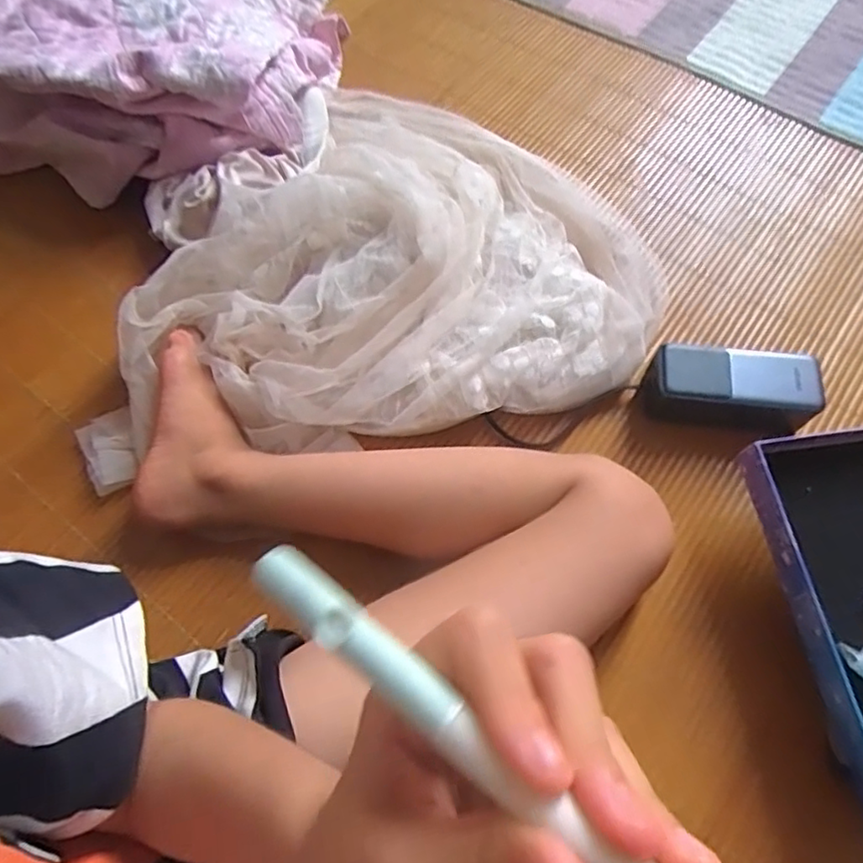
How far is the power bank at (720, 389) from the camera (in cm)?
51.3
